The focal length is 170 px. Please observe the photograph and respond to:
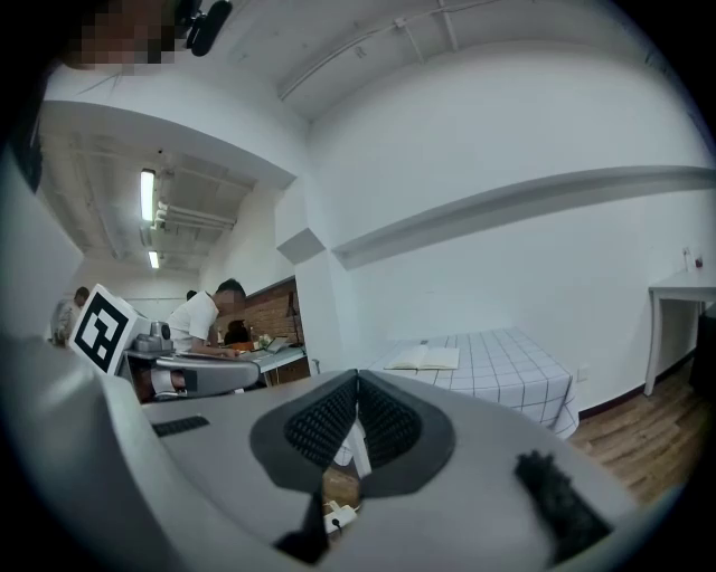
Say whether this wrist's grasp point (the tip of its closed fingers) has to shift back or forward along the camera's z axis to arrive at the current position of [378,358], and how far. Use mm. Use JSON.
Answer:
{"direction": "forward", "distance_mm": 689}

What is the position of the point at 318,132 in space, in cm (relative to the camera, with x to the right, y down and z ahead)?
(-42.3, -157.8, 134.8)

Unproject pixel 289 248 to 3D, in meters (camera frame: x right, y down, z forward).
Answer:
(-0.553, -0.296, 1.253)

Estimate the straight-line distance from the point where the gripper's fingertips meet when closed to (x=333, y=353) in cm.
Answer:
111.7

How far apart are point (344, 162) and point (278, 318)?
5.674 feet

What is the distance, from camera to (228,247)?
8.347 ft

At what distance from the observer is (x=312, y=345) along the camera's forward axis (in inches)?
48.93

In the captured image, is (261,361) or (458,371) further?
(261,361)

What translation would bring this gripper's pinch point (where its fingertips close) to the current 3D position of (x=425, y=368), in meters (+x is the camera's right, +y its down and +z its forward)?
(0.252, 0.252, 0.461)

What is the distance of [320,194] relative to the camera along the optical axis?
4.134 feet

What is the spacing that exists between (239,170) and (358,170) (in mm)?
912

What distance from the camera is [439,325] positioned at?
37.48 inches

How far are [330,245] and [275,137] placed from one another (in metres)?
1.09

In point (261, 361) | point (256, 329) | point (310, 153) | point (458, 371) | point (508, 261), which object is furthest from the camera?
point (256, 329)

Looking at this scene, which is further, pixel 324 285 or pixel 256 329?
pixel 256 329

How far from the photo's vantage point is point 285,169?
1.11 metres

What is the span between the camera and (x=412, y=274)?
3.419 ft

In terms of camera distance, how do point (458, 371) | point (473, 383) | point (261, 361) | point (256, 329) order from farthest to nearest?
point (256, 329) → point (261, 361) → point (458, 371) → point (473, 383)

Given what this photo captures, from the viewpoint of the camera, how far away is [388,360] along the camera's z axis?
0.74 m

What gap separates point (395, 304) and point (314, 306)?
589 mm

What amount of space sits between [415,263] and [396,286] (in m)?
0.20

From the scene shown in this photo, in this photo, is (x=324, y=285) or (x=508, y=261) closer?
(x=508, y=261)

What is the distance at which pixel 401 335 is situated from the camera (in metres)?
1.08

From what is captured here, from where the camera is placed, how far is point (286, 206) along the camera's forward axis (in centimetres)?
123.1

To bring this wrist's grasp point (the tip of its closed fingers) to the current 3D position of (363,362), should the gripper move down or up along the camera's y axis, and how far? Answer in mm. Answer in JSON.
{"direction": "down", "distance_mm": 312}

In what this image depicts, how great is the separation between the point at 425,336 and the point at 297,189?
1422mm

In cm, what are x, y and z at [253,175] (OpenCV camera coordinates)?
(-84.4, -87.9, 107.2)
